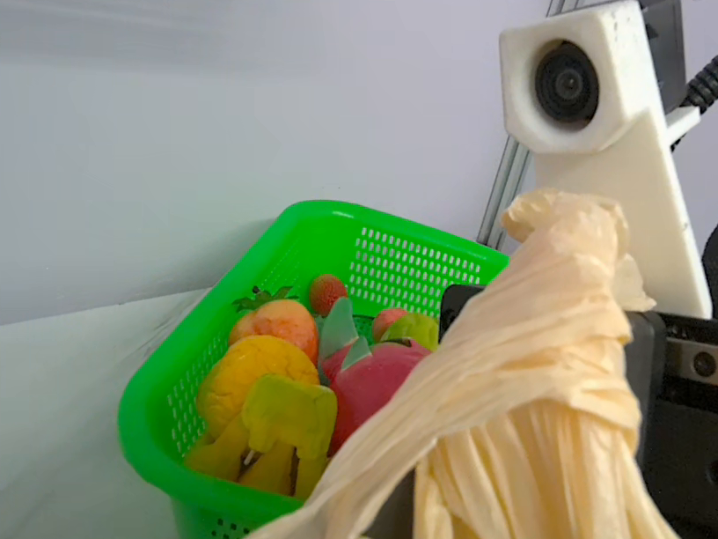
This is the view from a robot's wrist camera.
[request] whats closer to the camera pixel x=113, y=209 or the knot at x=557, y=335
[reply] The knot at x=557, y=335.
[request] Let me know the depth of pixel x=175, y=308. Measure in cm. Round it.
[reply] About 59 cm.
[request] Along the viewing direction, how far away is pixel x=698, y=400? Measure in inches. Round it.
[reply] About 5 in.
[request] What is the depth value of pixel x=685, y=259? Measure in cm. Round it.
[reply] About 15 cm.
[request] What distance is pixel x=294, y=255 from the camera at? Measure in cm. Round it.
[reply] About 57 cm.
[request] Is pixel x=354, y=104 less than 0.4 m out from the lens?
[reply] No.
